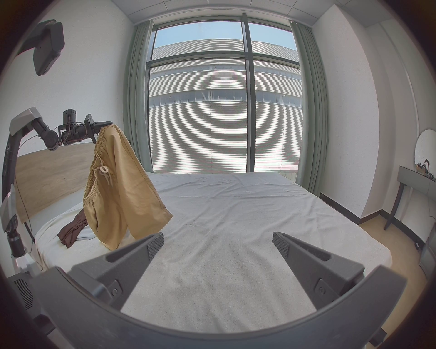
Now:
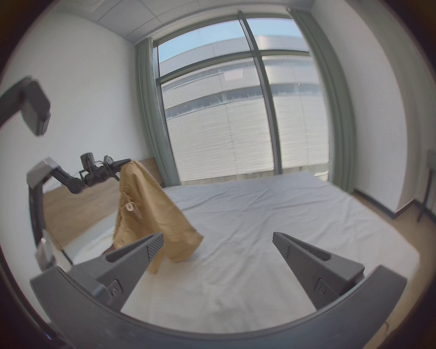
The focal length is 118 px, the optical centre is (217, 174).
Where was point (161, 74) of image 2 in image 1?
[153, 58]
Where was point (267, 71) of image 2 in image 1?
[256, 76]
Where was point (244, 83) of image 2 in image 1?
[232, 84]
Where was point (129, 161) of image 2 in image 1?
[110, 123]
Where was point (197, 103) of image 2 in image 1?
[183, 95]
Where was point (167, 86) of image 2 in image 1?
[156, 73]
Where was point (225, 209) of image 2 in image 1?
[194, 196]
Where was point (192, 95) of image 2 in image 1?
[180, 86]
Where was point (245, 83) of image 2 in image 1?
[233, 85]
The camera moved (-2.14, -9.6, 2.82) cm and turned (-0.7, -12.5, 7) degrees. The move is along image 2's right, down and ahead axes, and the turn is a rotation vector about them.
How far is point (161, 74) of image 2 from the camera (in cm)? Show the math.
Same point in image 1: (153, 58)
Lens distortion: too large to triangulate
Estimated depth ≈ 139.7 cm
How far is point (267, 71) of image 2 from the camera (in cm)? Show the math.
Same point in image 1: (256, 76)
Lens distortion: too large to triangulate
Estimated depth ≈ 107.6 cm
